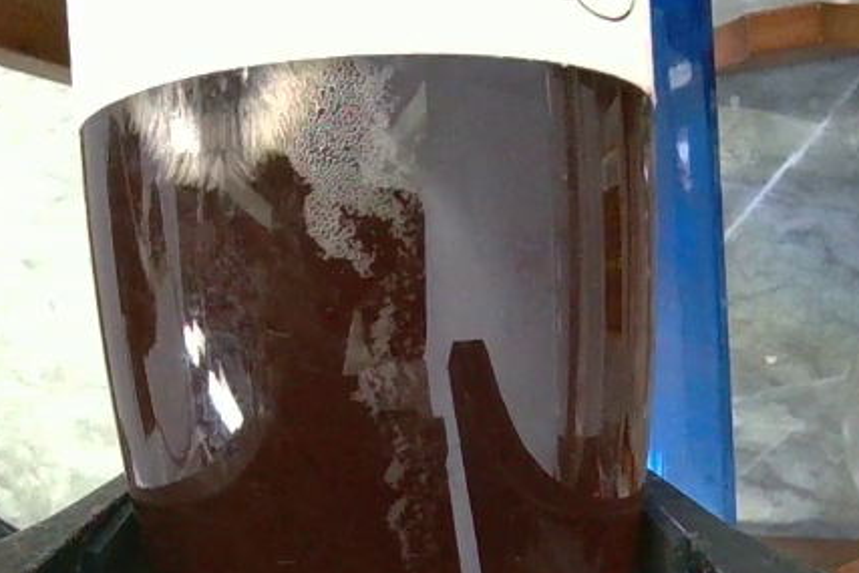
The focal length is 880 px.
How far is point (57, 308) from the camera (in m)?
0.517
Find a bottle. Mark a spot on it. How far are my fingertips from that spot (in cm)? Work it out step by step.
Where the fingertips would meet: pixel (404, 475), depth ≈ 14.9 cm
Bottle: pixel (367, 49), depth ≈ 8.4 cm
Ahead = object depth - fingertip depth = 8.4 - 14.9 = -6.5 cm
Right of the fingertips ≈ -0.1 cm
Down from the fingertips ≈ -4.9 cm
Straight-line distance = √(ahead² + right² + down²) = √((-6.5)² + (-0.1)² + (-4.9)²) = 8.1 cm
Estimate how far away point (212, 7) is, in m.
0.086
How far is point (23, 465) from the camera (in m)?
0.537
